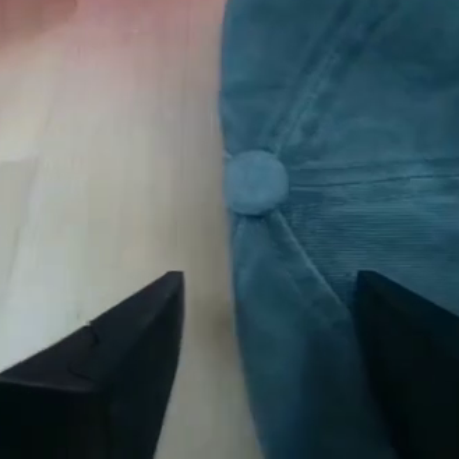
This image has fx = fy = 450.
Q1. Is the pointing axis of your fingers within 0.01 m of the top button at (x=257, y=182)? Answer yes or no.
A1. No

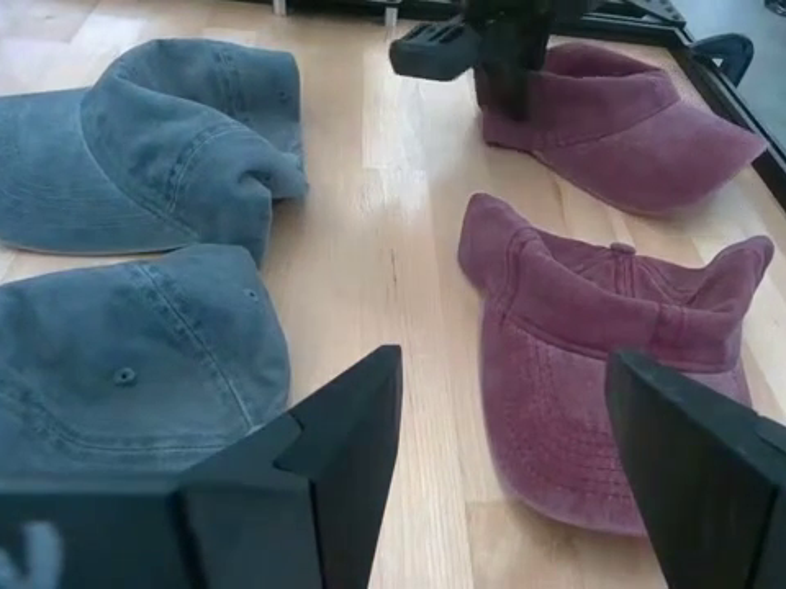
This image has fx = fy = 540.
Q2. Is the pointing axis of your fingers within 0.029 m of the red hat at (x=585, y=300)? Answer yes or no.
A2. No

